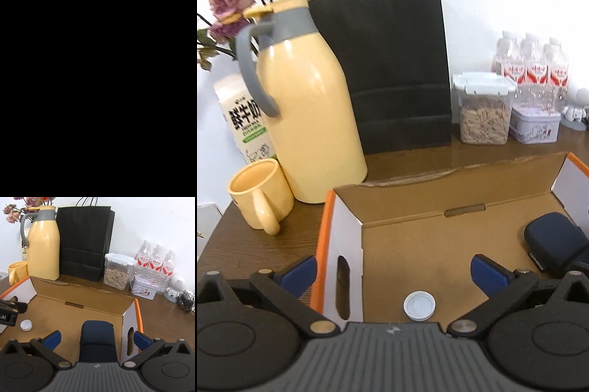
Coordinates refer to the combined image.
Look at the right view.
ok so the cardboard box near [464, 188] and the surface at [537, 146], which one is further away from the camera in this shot surface at [537, 146]
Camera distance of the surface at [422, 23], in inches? 12.7
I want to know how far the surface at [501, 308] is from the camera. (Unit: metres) 0.067
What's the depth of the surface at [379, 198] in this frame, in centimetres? 29.2
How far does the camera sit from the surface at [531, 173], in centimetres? 28.8
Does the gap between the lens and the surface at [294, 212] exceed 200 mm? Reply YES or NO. YES
